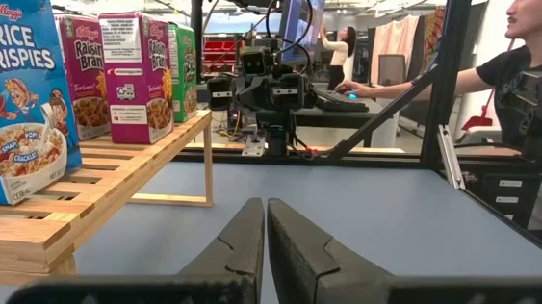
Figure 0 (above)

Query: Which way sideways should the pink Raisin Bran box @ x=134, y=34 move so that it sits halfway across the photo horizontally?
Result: right
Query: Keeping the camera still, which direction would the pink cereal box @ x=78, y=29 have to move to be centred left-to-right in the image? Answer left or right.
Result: right
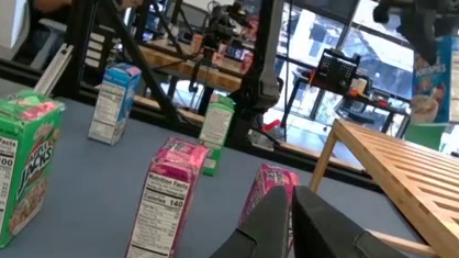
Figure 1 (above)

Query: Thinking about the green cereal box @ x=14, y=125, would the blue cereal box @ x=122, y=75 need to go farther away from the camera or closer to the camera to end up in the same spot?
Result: closer
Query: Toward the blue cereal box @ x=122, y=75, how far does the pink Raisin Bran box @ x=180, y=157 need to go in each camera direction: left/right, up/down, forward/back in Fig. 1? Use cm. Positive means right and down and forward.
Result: [-14.2, -12.0, 23.7]
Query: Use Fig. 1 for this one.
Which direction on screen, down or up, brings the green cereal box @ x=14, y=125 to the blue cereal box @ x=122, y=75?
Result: up
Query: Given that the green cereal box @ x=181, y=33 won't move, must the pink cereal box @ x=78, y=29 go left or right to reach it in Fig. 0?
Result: right
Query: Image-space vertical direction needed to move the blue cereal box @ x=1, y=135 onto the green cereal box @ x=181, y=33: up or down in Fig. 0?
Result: up
